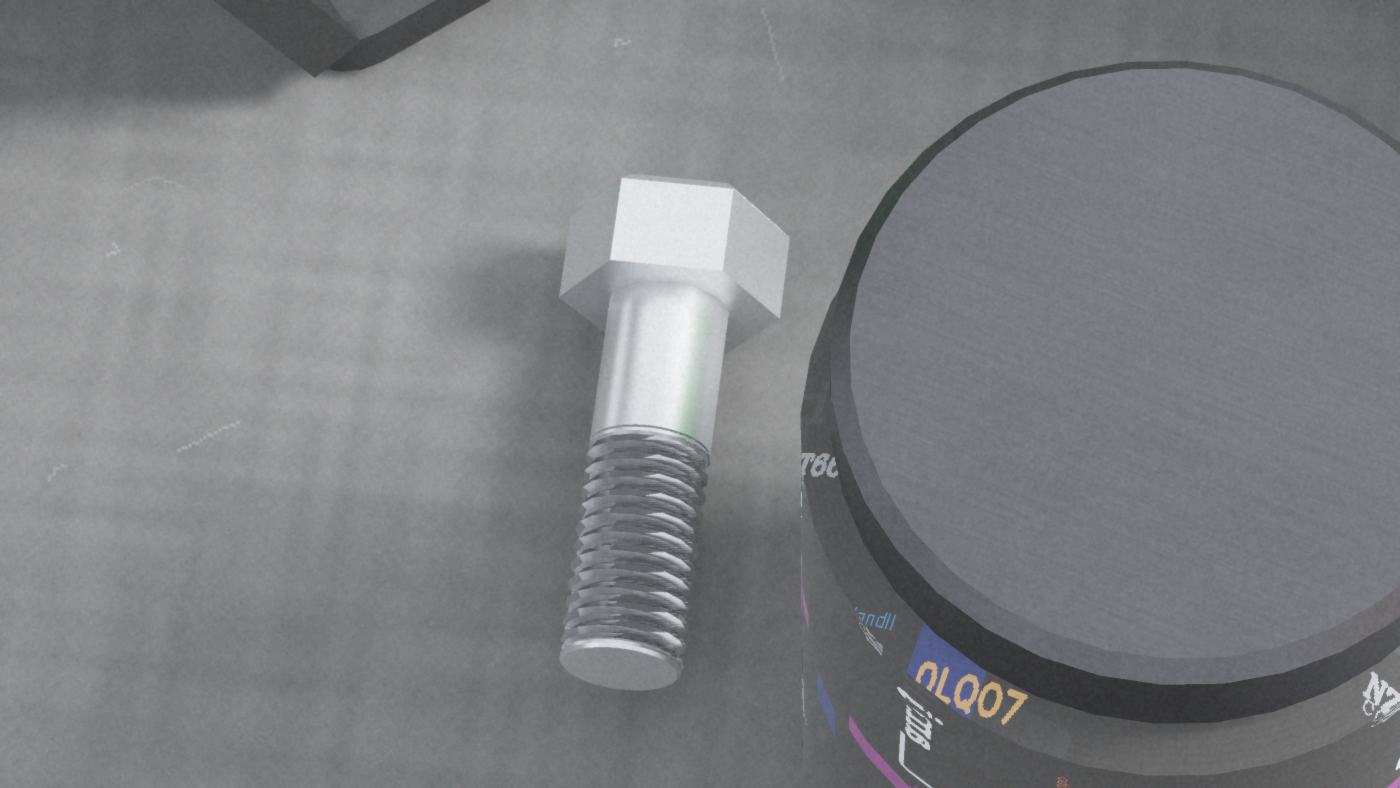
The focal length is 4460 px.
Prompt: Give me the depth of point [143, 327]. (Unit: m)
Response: 0.593

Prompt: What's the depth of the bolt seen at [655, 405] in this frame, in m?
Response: 0.564

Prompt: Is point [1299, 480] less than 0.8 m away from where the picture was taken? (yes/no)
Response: yes

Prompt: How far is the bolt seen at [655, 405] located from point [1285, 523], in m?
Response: 0.136

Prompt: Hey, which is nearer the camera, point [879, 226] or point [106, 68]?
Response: point [879, 226]

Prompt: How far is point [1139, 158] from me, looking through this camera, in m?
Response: 0.462

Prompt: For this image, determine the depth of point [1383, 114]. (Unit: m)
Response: 0.602

